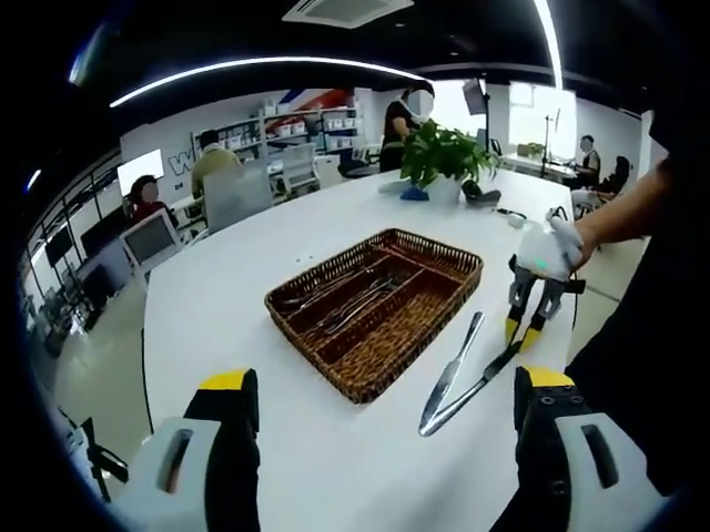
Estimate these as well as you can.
Give the depth of the brown wicker tray at (444, 290) relative to the camera.
A. 26.4 centimetres
B. 64.8 centimetres
C. 41.4 centimetres
Answer: C.
Is the potted plant at (444, 160) in front of the knife at (470, 392), as seen from the camera?
A. Yes
B. No
Answer: B.
What distance separates pixel (350, 356) from the camera?
A. 3.7 centimetres
B. 32.8 centimetres
C. 15.9 centimetres
D. 7.7 centimetres
Answer: B.
Pixel (322, 89) vs pixel (325, 366): how much deeper into the scene is the first?
A. 189.6 centimetres
B. 387.9 centimetres
C. 793.4 centimetres
D. 92.7 centimetres
Answer: B.
